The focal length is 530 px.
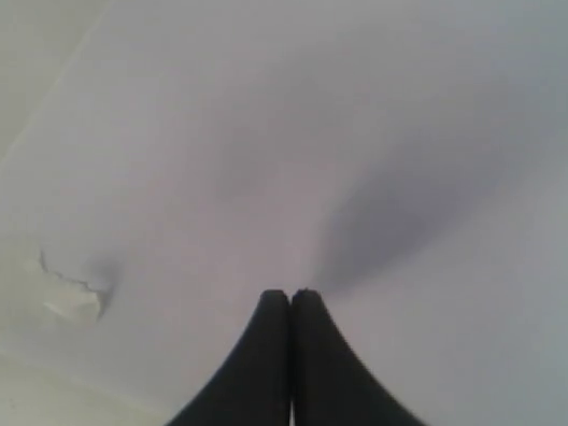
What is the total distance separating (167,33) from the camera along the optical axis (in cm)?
12.7

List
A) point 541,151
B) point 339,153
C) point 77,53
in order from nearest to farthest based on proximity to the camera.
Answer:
1. point 77,53
2. point 339,153
3. point 541,151

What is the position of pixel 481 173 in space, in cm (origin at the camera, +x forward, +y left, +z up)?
(16.2, -6.0, 1.2)

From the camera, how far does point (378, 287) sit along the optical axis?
0.15 m

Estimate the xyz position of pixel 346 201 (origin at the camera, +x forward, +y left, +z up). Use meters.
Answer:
(0.147, -0.018, 0.003)

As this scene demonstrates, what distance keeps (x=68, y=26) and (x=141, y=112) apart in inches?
0.96

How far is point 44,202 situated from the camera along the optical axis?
121 millimetres

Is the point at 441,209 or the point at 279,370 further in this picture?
the point at 441,209

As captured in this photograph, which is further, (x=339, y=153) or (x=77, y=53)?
(x=339, y=153)

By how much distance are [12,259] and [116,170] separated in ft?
0.10

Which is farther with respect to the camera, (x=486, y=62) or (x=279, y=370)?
(x=486, y=62)

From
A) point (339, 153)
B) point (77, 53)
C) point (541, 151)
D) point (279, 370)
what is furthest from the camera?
point (541, 151)

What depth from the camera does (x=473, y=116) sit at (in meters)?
0.16

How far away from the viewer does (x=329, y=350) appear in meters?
0.09

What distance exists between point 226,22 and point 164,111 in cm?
2.8

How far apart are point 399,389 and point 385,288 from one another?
32 millimetres

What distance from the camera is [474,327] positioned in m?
0.17

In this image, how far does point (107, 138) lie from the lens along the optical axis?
0.12 meters

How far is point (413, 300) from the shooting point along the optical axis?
6.24 inches

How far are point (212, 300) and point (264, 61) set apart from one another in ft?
0.21

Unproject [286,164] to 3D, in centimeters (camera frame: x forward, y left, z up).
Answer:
(14.0, -0.1, 1.3)

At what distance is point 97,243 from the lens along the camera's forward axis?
126 millimetres

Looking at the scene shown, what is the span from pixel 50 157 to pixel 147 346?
0.168 feet
